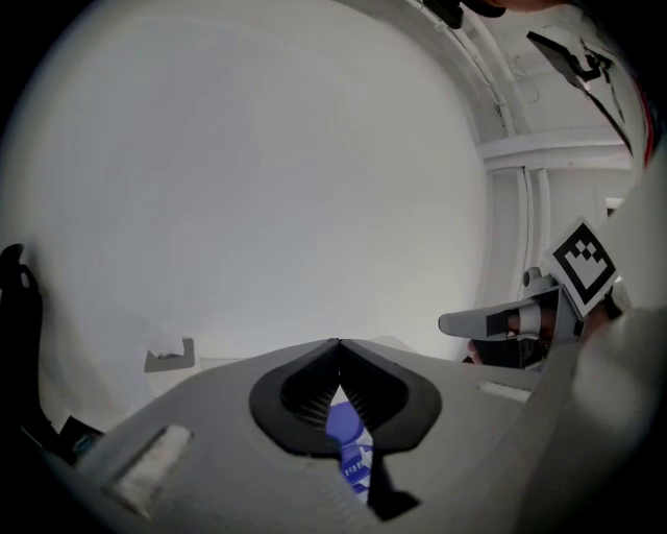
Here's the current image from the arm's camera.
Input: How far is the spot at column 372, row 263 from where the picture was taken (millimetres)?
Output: Approximately 481 millimetres.
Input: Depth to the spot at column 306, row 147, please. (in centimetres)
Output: Approximately 34.2 centimetres.
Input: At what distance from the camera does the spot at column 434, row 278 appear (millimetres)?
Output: Approximately 646 millimetres.
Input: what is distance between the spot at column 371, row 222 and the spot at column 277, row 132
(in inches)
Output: Approximately 13.9 inches.
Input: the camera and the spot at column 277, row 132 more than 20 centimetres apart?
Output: Yes.
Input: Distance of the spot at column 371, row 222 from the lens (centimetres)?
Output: Approximately 45.7 centimetres.
